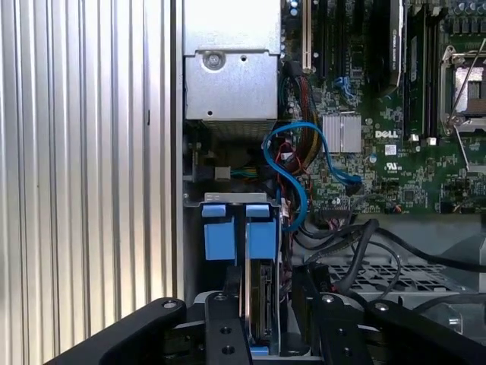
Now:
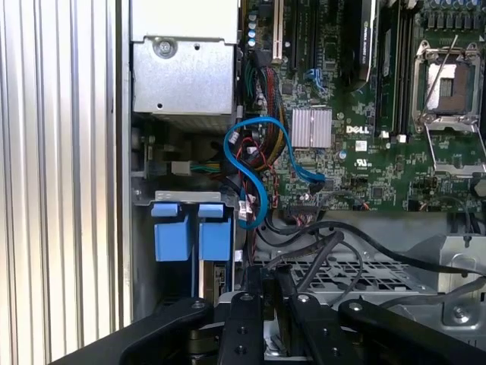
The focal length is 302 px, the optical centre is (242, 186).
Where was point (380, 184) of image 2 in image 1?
[411, 187]
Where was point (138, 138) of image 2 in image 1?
[187, 144]
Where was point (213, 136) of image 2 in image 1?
[246, 144]
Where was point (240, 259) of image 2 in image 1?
[280, 260]
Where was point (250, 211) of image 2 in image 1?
[286, 214]
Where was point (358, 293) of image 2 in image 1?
[397, 294]
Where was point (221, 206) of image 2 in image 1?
[267, 206]
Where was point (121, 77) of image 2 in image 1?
[175, 88]
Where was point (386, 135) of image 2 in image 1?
[416, 138]
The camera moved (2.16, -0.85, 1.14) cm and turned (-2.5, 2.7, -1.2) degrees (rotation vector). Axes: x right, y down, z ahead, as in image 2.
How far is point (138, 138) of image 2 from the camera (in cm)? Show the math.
Match in image 1: (187, 144)
Lens distortion: small
Without the rotation = (187, 144) rotated by (2.5, -2.7, 1.2) degrees = (173, 129)
Disparity in x = 173 - 138 = 35 px
Pixels from centre = 173 - 242 = -69 px
Depth = (focal length · move right - pixels from centre · move ahead) / disparity = (302 · 2.16 - (-69) · 1.14) / 35 = (652.32 - (-78.66)) / 35 = 730.98 / 35 = 20.9 cm
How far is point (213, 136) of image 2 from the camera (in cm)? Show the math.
Match in image 1: (246, 144)
Lens distortion: small
Without the rotation = (246, 144) rotated by (2.5, -2.7, 1.2) degrees = (233, 130)
Disparity in x = 233 - 213 = 20 px
Pixels from centre = 233 - 242 = -9 px
Depth = (focal length · move right - pixels from centre · move ahead) / disparity = (302 · 2.16 - (-9) · 1.14) / 20 = (652.32 - (-10.26)) / 20 = 662.58 / 20 = 33.1 cm
